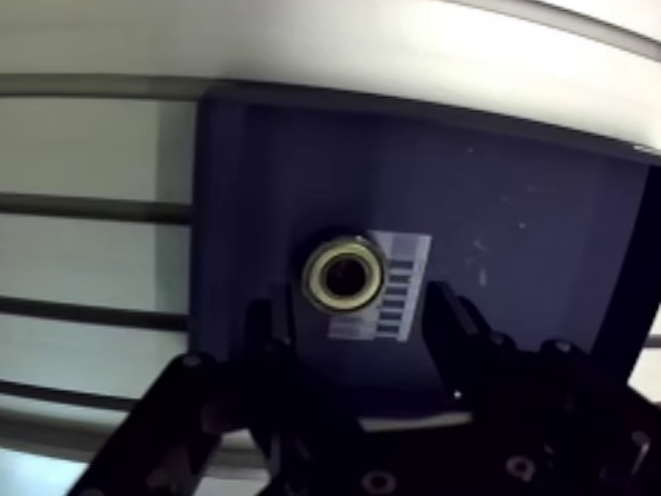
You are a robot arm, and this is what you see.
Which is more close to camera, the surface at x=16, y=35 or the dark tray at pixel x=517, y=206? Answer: the surface at x=16, y=35
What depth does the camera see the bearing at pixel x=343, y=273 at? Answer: 21.1 cm
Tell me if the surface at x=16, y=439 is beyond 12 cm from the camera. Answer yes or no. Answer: yes
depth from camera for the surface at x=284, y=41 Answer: 18.6 cm
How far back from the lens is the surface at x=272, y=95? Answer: 17.1 cm
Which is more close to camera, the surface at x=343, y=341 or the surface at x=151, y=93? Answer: the surface at x=151, y=93
